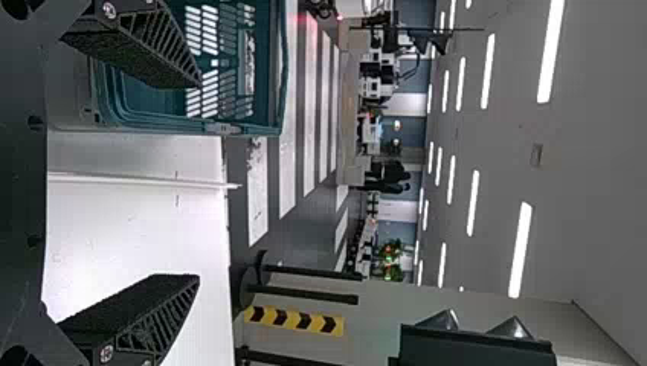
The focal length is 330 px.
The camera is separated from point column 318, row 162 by sixteen feet.
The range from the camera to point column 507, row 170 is fifteen feet.
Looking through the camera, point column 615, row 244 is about eight feet away.
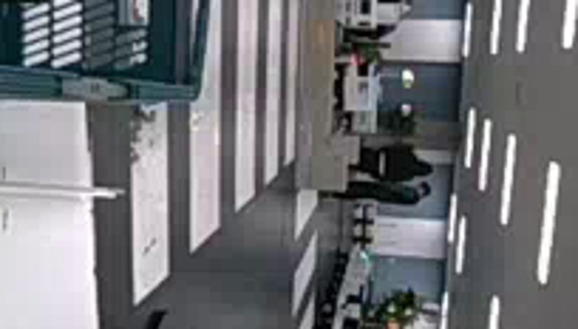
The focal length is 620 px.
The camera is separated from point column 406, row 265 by forty-one feet.
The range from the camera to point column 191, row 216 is eleven feet.
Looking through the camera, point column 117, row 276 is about eight feet away.
